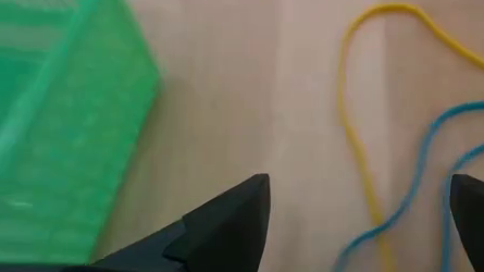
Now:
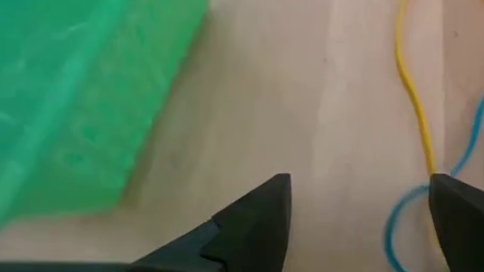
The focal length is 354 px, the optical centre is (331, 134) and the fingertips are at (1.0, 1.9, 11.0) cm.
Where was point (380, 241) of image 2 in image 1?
out of view
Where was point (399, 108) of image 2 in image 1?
[343, 153]
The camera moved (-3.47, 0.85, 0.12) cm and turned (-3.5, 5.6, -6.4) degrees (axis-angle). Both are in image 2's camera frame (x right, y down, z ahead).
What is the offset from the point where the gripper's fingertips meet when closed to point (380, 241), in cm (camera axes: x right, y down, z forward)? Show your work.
In image 1: out of view, so can't triangulate
Estimated depth: about 11.6 cm
Right of the camera = (x - centre x) * depth / focal length = (380 - 331) * 11.6 / 354 = 1.6 cm
Down from the camera = (y - centre y) * depth / focal length = (241 - 134) * 11.6 / 354 = 3.5 cm
From the fingertips = (right, down, depth) - fingertips = (1.6, 3.5, 11.6) - (1.0, 1.9, 11.0) = (0.6, 1.6, 0.6) cm
Between the fingers? maybe
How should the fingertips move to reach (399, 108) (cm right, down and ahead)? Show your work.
In image 1: (343, 153)
Lens distortion: small
Corrected for the turn = (343, 153) rotated by (3.5, -5.6, 6.4) degrees = (307, 131)
Shift in x = 307 - 399 = -92 px
Pixels from centre = 307 - 331 = -24 px
Depth = (focal length * move right - pixels from centre * move ahead) / shift = (354 * (-3.47) - (-24) * 0.12) / (-92) = (-1228.38 - (-2.88)) / (-92) = -1225.5 / (-92) = 13.3 cm
Right of the camera = (x - centre x) * depth / focal length = (399 - 331) * 13.3 / 354 = 2.6 cm
Down from the camera = (y - centre y) * depth / focal length = (108 - 134) * 13.3 / 354 = -1.0 cm
From the fingertips = (right, down, depth) - fingertips = (2.6, -1.0, 13.3) - (1.0, 1.9, 11.0) = (1.6, -2.9, 2.3) cm
Between the fingers? no
